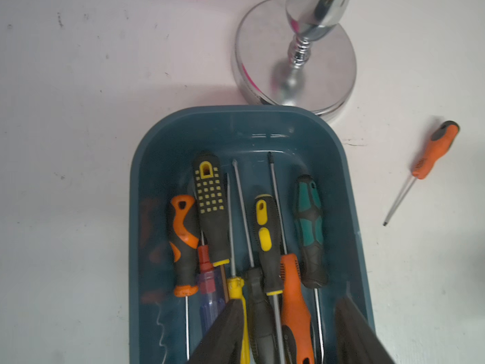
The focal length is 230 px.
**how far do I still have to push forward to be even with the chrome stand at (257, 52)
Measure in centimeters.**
22.2

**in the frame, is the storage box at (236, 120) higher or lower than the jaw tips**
higher

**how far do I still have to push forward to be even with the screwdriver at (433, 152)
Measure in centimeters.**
20.2

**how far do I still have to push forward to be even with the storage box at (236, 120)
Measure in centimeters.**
13.3

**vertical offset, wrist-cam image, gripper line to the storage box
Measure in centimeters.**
up: 3.5

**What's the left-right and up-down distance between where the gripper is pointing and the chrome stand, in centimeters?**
left: 2.1; up: 8.3

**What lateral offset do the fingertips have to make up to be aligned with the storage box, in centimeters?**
left: 3.5

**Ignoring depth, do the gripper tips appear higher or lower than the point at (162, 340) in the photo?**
higher

